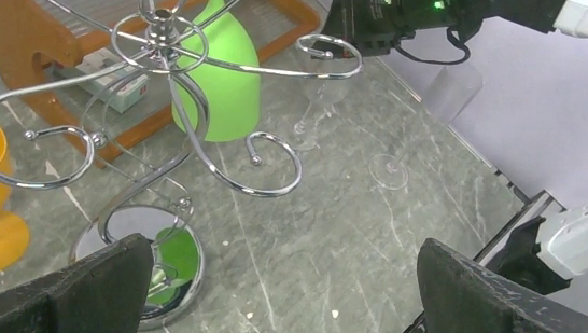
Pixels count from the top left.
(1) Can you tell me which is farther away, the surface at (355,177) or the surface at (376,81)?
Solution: surface at (376,81)
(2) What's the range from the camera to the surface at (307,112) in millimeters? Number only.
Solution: 757
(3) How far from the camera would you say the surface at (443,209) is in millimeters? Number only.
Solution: 721
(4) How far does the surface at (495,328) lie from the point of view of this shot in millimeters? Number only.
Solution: 86
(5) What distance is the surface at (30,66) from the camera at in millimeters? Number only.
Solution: 539
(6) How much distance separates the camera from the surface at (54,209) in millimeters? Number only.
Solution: 534
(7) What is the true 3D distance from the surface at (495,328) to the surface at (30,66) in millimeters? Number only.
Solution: 584
